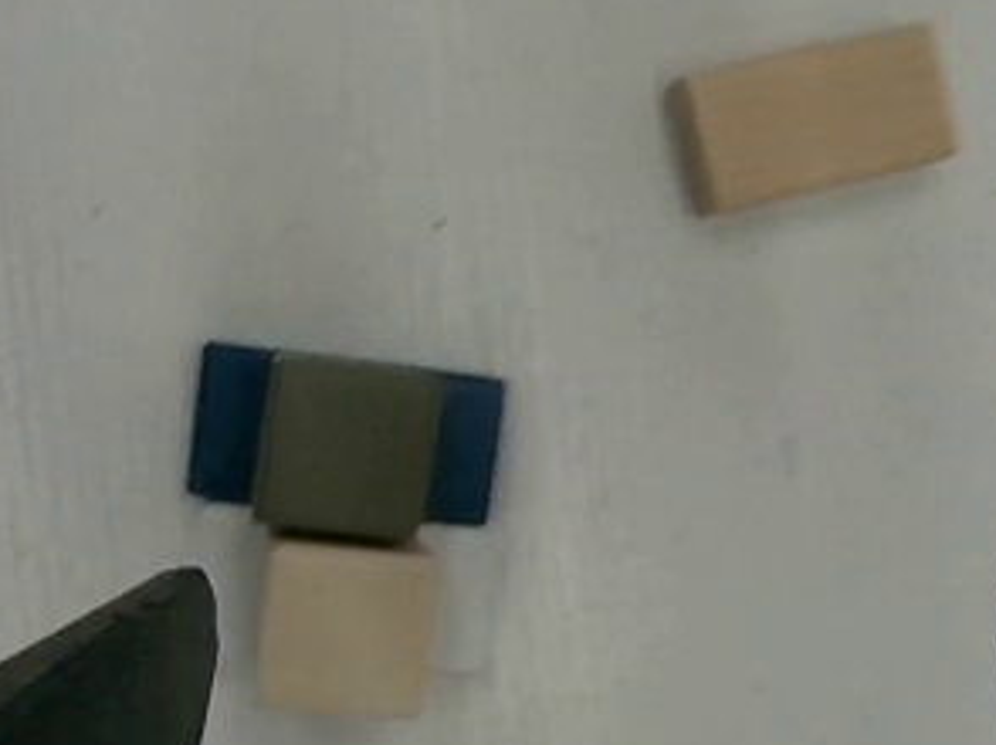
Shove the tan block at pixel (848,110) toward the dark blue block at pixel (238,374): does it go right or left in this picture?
left
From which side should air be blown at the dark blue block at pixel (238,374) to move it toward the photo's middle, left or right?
left
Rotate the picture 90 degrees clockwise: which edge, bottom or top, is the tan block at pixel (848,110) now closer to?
bottom
